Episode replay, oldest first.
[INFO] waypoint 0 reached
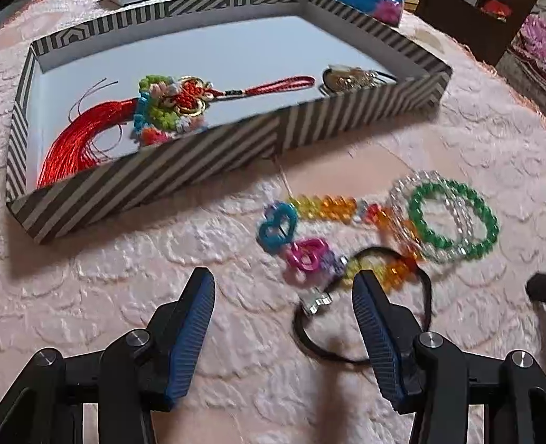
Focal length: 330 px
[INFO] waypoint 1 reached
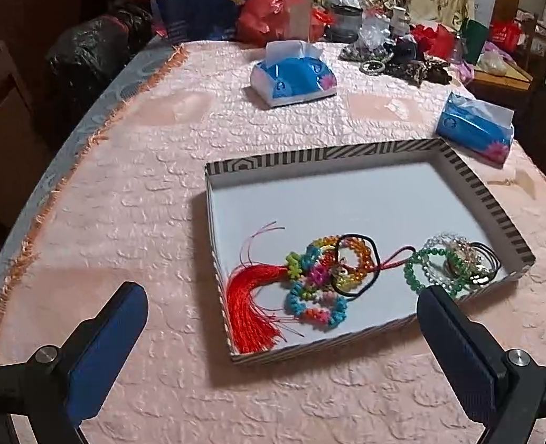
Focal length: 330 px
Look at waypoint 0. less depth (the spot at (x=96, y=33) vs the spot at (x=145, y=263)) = spot at (x=145, y=263)
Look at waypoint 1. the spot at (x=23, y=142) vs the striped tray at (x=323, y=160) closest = striped tray at (x=323, y=160)
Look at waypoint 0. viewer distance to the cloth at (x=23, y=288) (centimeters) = 12.7
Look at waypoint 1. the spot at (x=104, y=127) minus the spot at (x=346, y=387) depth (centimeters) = 24.7
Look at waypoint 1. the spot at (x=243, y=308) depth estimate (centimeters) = 28.4
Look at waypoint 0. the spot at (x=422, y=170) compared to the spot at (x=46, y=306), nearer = spot at (x=46, y=306)
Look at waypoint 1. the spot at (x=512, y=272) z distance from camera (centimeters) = 29.9
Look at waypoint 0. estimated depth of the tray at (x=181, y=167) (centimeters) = 15.6
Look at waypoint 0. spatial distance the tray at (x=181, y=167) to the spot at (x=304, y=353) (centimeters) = 10.5
